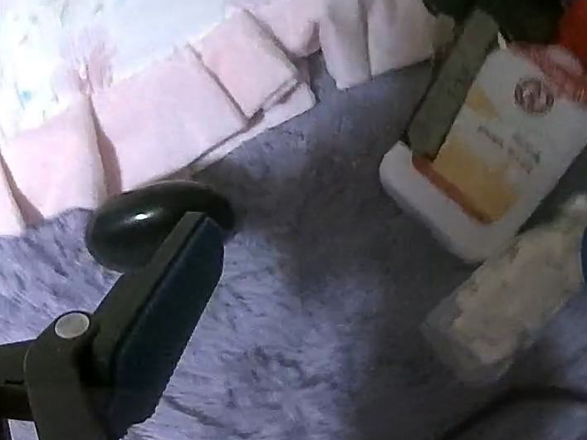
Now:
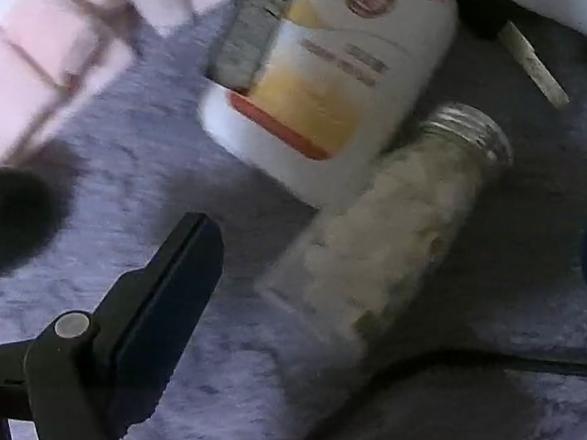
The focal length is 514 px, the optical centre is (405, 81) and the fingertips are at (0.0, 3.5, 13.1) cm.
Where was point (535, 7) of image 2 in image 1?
out of view
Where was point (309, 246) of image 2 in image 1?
[461, 293]
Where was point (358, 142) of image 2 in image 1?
[512, 214]
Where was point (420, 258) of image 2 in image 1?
[544, 313]
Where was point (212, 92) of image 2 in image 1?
[392, 150]
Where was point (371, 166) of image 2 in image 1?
[518, 235]
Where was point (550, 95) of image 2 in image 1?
out of view
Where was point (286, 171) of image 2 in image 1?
[453, 228]
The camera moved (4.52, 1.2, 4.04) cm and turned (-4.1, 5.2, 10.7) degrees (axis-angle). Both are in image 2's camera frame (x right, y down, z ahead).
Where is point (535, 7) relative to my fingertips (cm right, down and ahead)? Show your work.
In image 1: out of view, so can't triangulate
Depth: about 17.0 cm
Right of the camera = (x - centre x) * depth / focal length = (535 - 405) * 17.0 / 514 = 4.3 cm
Down from the camera = (y - centre y) * depth / focal length = (7 - 81) * 17.0 / 514 = -2.4 cm
From the fingertips = (right, down, depth) - fingertips = (4.3, -2.4, 17.0) - (0.0, 3.5, 13.1) = (4.3, -5.9, 3.9) cm
Would closing now pinch that exact spot? no
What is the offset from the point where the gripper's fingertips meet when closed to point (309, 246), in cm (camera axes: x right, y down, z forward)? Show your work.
In image 1: (461, 293)
Lens distortion: too large to triangulate
Depth: about 12.4 cm
Right of the camera: about -2.4 cm
Down from the camera: about 4.2 cm
From the fingertips = (right, down, depth) - fingertips = (-2.4, 4.2, 12.4) - (0.0, 3.5, 13.1) = (-2.4, 0.7, -0.7) cm
Would closing now pinch that exact spot? maybe
